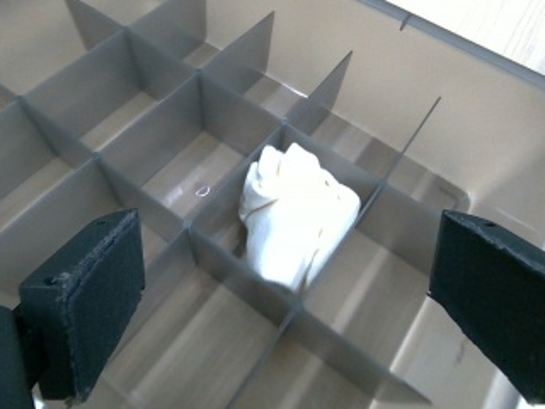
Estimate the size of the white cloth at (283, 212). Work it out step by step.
Actual span: about 5.2 cm
Edge pixels: (245, 186), (335, 248)
Apparent span = sqrt((335 - 245)^2 + (248 - 186)^2) = 109 px
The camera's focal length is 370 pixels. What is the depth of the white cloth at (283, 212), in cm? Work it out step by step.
Distance from the camera = focal length * actual span / apparent span = 370 * 5.2 / 109 = 17.7 cm
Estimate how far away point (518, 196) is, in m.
0.181
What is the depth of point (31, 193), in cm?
22.3
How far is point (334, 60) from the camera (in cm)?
23.6
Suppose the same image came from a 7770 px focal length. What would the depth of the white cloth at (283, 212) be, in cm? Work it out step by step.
Distance from the camera = focal length * actual span / apparent span = 7770 * 5.2 / 109 = 370.7 cm
